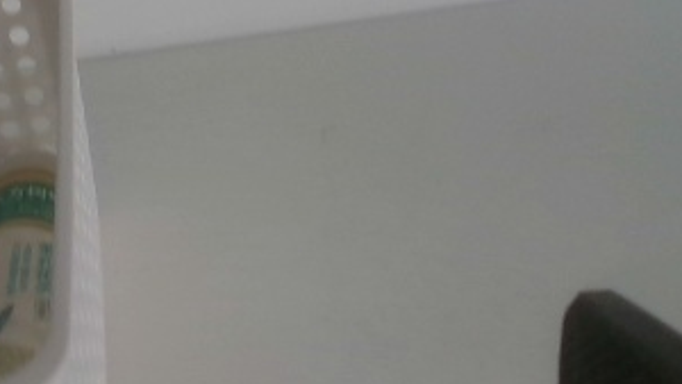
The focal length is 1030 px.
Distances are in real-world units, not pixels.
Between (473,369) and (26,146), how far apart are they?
23.4cm

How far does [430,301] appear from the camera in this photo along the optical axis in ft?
1.51

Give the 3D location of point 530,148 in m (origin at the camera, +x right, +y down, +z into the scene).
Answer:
(0.097, -0.023, 0.545)

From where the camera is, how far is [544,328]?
0.44m

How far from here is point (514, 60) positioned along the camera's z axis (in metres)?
0.61

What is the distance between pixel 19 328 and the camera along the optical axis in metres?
0.36

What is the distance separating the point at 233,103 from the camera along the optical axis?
60.0 centimetres

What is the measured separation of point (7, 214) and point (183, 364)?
9.7 cm

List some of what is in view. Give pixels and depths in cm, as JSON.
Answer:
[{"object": "tea bottle", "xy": [3, 285], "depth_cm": 37.6}, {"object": "dustbin", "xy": [32, 69], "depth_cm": 46.6}]

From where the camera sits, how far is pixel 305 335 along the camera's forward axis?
0.45m

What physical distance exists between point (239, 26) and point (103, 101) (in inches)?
4.17

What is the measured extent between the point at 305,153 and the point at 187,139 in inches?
2.74

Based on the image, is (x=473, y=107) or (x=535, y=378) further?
(x=473, y=107)

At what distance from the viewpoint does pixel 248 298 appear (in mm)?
467

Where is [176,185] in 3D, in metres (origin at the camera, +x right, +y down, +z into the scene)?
(-0.087, -0.003, 0.538)

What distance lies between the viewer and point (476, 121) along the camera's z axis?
56.9cm

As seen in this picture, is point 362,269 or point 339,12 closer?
point 362,269

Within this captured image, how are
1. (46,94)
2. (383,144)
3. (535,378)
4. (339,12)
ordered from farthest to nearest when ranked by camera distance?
(339,12) → (383,144) → (46,94) → (535,378)
